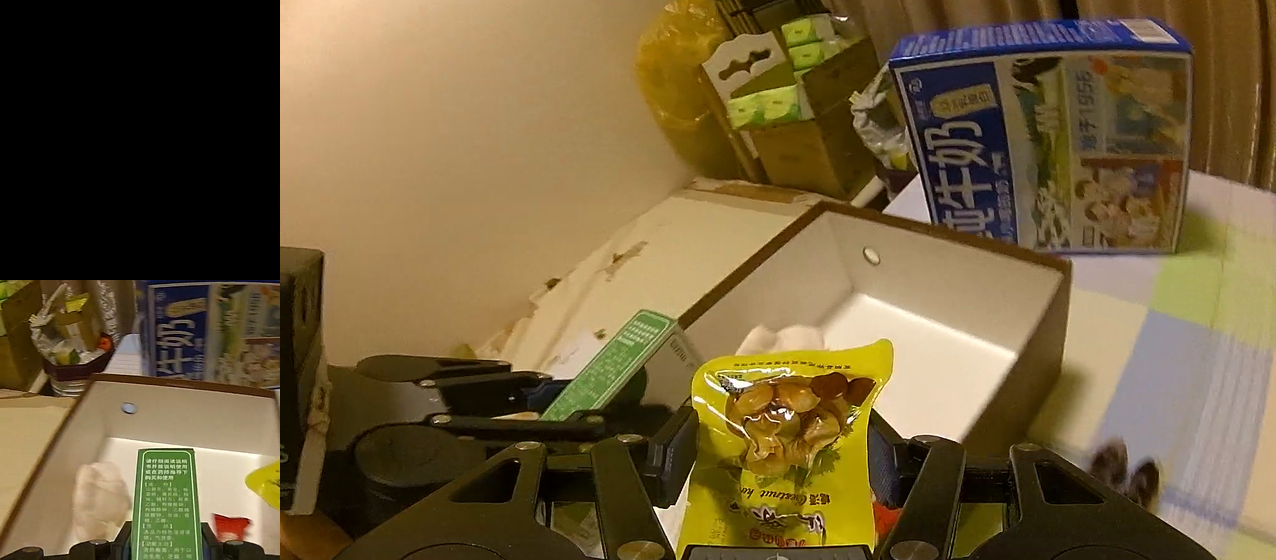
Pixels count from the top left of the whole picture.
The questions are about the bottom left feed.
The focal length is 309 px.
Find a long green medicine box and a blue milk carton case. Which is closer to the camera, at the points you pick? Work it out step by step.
Long green medicine box: pixel (168, 523), depth ≈ 11.9 cm
Blue milk carton case: pixel (217, 328), depth ≈ 42.8 cm
Compare the depths: 11.9 < 42.8
Closer to the camera: long green medicine box
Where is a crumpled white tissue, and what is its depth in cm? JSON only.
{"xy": [99, 498], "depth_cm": 31.5}
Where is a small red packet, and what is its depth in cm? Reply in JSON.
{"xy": [229, 525], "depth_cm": 32.9}
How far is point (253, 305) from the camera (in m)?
0.411
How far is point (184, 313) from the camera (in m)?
0.399
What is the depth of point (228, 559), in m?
0.098
